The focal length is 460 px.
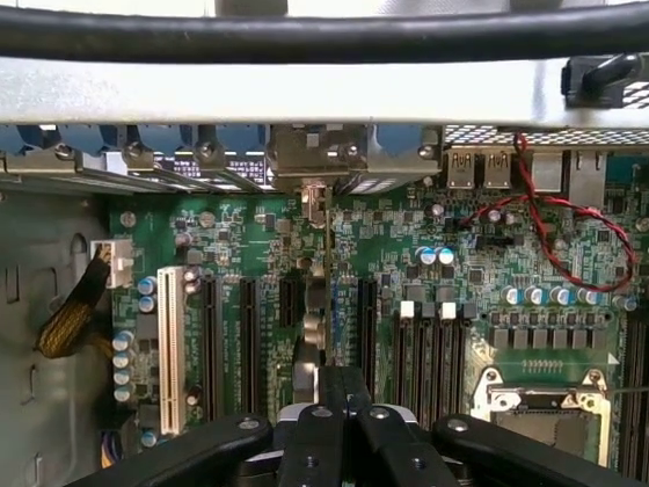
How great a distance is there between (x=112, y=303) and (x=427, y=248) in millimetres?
168

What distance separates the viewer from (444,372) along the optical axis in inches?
9.52

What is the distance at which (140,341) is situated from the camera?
239 millimetres

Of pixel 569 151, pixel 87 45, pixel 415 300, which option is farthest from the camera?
pixel 415 300

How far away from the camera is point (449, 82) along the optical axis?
0.087 m

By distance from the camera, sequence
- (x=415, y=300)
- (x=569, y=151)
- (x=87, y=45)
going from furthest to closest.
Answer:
(x=415, y=300), (x=569, y=151), (x=87, y=45)

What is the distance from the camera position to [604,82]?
0.086m

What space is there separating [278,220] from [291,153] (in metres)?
0.116

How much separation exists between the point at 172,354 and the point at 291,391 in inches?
2.61

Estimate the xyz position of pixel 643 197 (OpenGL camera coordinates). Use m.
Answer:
(0.167, 0.024, -0.244)

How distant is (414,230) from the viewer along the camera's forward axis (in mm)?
242

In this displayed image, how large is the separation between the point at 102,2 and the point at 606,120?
0.261 meters

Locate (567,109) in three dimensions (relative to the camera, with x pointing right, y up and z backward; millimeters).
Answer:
(46, 26, -89)

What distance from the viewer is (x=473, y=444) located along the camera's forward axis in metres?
0.097

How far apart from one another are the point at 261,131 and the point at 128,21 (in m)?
0.044

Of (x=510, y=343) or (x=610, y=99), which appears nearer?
(x=610, y=99)

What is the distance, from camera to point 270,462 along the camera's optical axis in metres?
0.098

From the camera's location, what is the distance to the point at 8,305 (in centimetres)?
16.8

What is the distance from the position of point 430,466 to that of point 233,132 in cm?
8.8

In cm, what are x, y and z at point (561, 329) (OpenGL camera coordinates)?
(12.3, -4.5, -23.9)

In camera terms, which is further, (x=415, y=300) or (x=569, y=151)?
(x=415, y=300)

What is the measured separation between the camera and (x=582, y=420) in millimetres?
246

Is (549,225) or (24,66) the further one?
(549,225)
